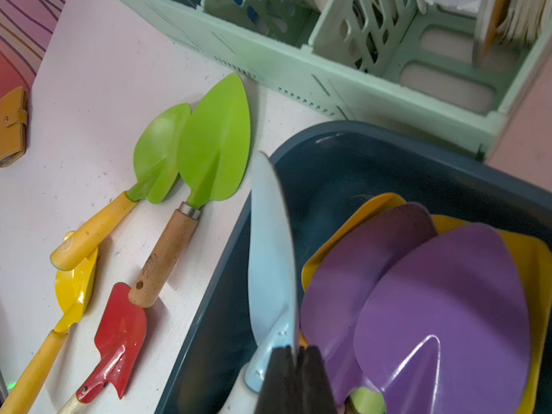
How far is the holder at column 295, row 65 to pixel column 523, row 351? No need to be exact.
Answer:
Approximately 15 centimetres.
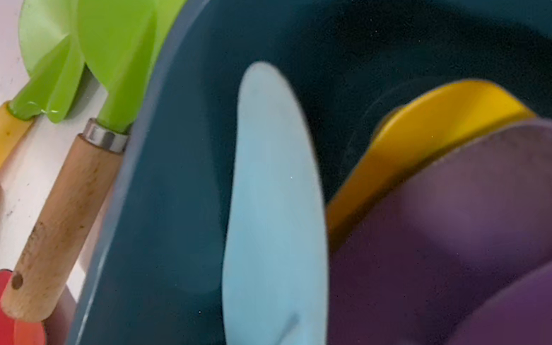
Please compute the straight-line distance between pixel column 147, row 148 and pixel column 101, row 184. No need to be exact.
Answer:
My estimate is 12 centimetres.
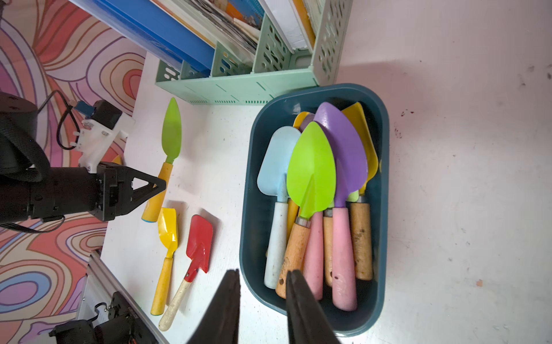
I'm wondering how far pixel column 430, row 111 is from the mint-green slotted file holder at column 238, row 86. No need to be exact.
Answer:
I get 25 centimetres.
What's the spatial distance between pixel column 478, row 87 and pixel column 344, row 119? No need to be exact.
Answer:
Just about 15 centimetres.
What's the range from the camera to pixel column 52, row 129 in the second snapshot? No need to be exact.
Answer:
Somewhere near 28 centimetres.
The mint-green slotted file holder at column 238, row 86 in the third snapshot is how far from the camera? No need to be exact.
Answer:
The camera is 29 centimetres from the mint-green slotted file holder at column 238, row 86 in the third snapshot.
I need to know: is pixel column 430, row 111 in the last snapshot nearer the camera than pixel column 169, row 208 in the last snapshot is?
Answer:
yep
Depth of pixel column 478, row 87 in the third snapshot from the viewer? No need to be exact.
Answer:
Approximately 21 centimetres.
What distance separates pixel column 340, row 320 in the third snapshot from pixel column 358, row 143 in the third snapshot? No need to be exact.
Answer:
~18 centimetres
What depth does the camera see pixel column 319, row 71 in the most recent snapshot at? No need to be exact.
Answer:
Looks like 23 centimetres.
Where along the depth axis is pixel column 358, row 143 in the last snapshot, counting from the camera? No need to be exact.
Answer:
Roughly 21 centimetres.
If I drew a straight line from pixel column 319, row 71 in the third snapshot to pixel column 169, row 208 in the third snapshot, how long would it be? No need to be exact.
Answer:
~41 centimetres
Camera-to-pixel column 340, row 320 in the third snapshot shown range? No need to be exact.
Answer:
20 centimetres.
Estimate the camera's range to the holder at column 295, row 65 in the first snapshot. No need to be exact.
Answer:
Roughly 14 centimetres from the viewpoint.
